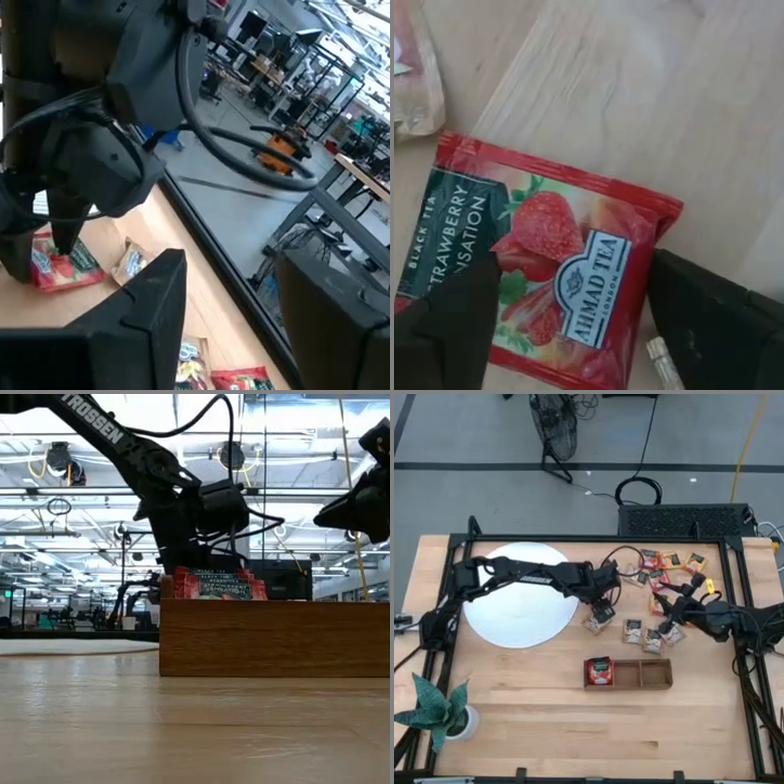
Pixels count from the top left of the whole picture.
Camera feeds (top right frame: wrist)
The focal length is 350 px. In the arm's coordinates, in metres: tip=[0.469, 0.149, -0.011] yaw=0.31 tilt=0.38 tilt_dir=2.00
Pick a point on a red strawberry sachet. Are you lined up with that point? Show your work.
Red strawberry sachet: at (546, 272)
Going straight down, the gripper lands at: (570, 259)
Gap right in the picture ≈ -0.007 m
Gap up in the picture ≈ -0.001 m
Picture right, in the arm's axes = (cos(yaw), sin(yaw)) = (cos(0.31), sin(0.31)) = (0.952, 0.305)
Picture up, in the arm's axes = (-sin(yaw), cos(yaw)) = (-0.305, 0.952)
Move = gap right × picture right + gap up × picture up = -0.007 × (0.952, 0.305) + (-0.001) × (-0.305, 0.952) = (-0.006, -0.003) m
Target = tip + move = (0.469, 0.149) + (-0.006, -0.003) = (0.463, 0.146) m
Length of the move = √((-0.006)² + (-0.003)²) = 0.007 m
Lined up (within 0.02 m)? 0.007 < 0.02, so yes
